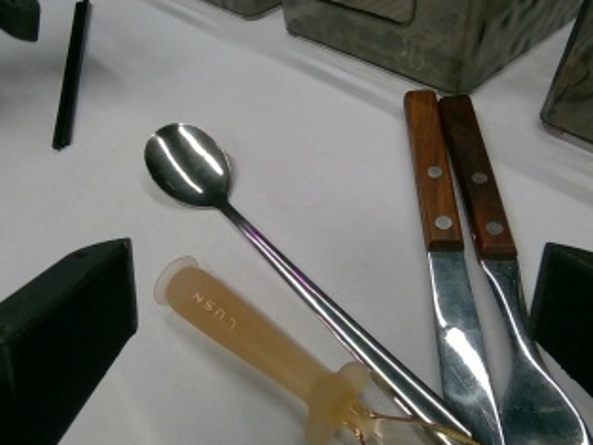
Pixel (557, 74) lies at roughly 7 inches from the camera.
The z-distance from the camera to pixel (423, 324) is 6 inches.
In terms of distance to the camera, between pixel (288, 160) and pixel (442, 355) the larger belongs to pixel (288, 160).
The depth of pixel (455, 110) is 8 inches.
